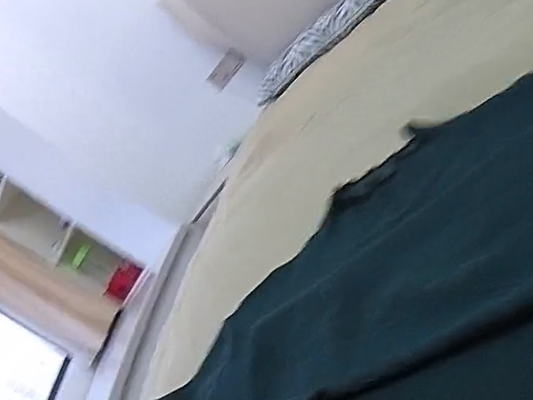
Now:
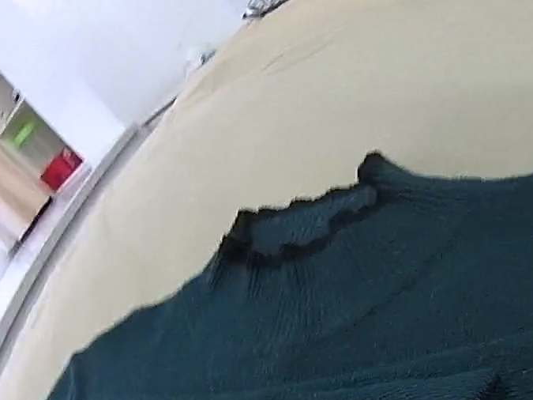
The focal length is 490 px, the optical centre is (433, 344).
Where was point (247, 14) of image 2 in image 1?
[261, 101]
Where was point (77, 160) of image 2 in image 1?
[137, 270]
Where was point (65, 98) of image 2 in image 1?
[112, 216]
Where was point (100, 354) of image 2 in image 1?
[256, 302]
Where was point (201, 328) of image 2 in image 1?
[335, 242]
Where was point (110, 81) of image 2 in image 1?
[150, 192]
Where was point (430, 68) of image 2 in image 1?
[431, 75]
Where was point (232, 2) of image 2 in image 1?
[242, 96]
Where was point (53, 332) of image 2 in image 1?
[194, 338]
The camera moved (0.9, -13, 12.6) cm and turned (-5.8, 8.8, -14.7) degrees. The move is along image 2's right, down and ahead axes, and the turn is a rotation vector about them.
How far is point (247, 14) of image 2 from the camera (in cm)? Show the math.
Same point in image 1: (261, 101)
Lens distortion: too large to triangulate
Depth by eye ≈ 109.4 cm
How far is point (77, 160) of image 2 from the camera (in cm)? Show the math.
Same point in image 1: (137, 270)
Lens distortion: too large to triangulate
Depth by eye ≈ 170.4 cm
